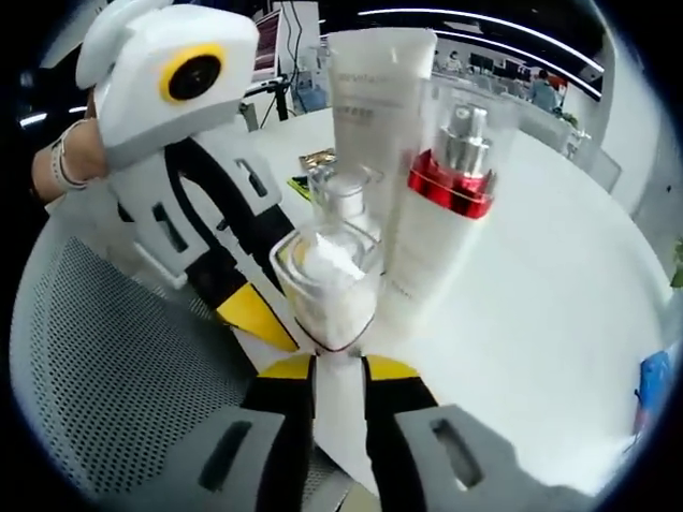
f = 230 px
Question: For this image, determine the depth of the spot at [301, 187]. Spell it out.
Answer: thirty centimetres

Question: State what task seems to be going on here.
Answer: Someone seems to be using hand-held grippers to handle cosmetic bottles at a white table.

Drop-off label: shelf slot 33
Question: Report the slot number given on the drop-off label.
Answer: The drop-off label gives shelf slot 33.

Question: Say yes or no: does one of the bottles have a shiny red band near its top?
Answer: Yes, one white bottle has a shiny red band below its pump.

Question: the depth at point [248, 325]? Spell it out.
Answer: nine centimetres

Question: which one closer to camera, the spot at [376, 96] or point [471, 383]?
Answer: the spot at [376, 96]

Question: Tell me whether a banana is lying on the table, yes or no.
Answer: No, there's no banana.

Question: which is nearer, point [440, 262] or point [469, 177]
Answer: point [469, 177]

